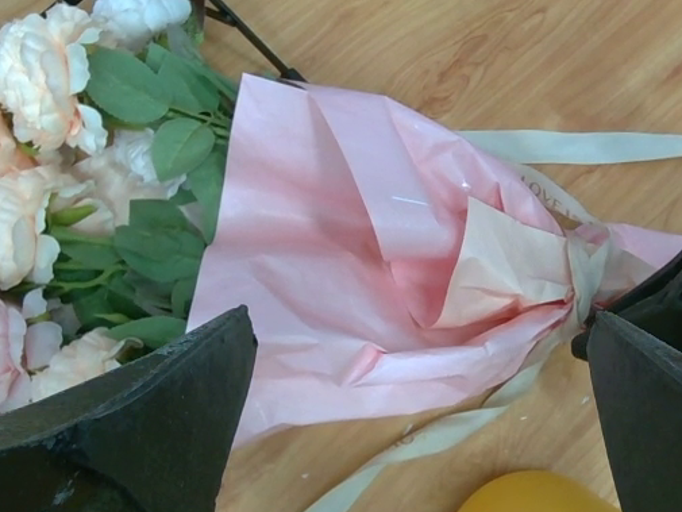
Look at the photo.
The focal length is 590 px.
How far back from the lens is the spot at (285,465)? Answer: Around 373 millimetres
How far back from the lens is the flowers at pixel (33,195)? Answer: Around 339 millimetres
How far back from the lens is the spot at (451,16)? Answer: Around 427 millimetres
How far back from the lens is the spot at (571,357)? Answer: Around 389 millimetres
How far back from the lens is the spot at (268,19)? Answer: Around 421 millimetres
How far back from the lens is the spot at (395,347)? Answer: Around 318 millimetres
